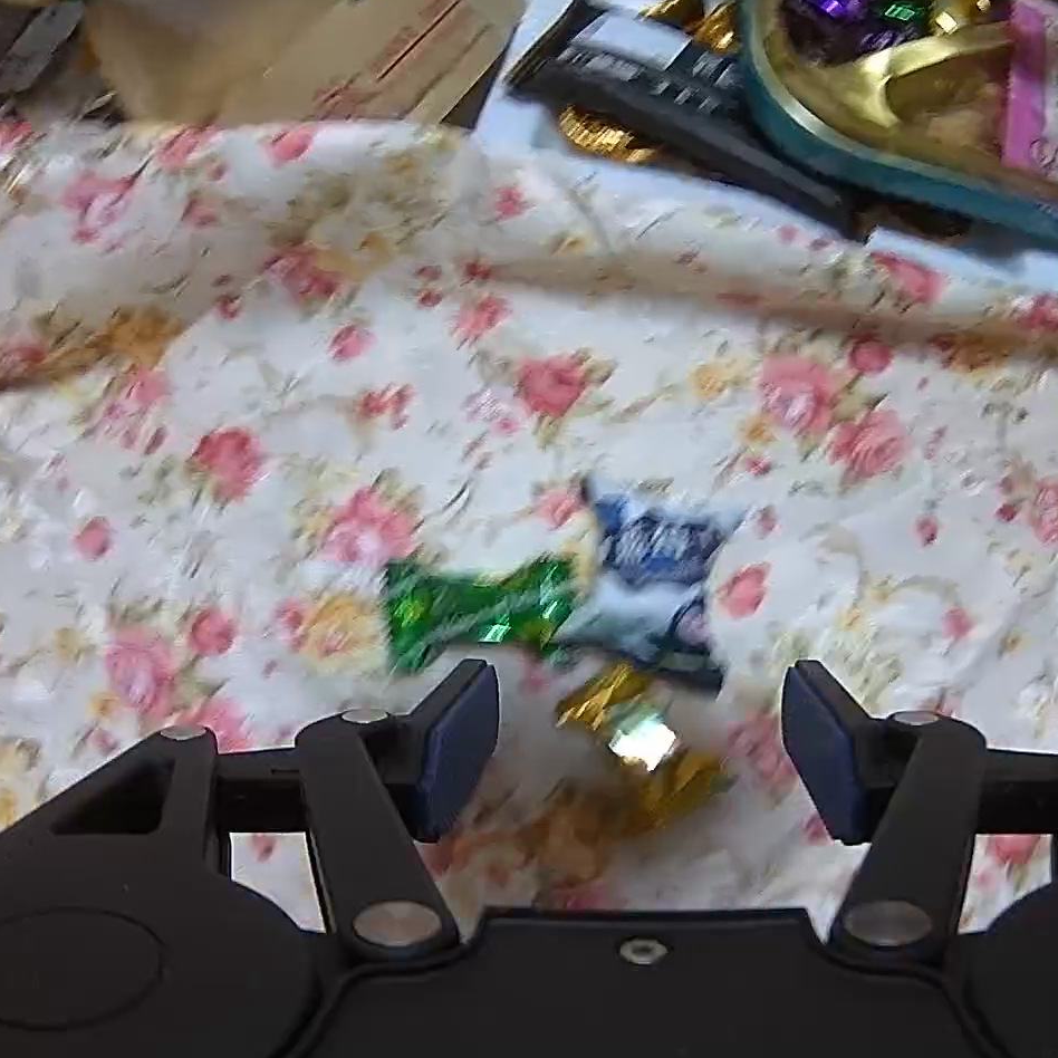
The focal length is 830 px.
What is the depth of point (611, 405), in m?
0.273
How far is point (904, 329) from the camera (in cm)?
28.2
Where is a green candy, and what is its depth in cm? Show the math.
Location: (430, 611)
Opposite edges: (385, 616), (571, 611)
Span in the image = sqrt((571 - 385)^2 + (616 - 611)^2) = 186 px
Physical span: about 5.6 cm
Distance = focal length * physical span / span in the image = 830 * 5.6 / 186 = 25.0 cm
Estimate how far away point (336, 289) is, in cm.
26.0
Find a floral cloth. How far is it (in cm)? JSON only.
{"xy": [220, 373], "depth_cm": 25.9}
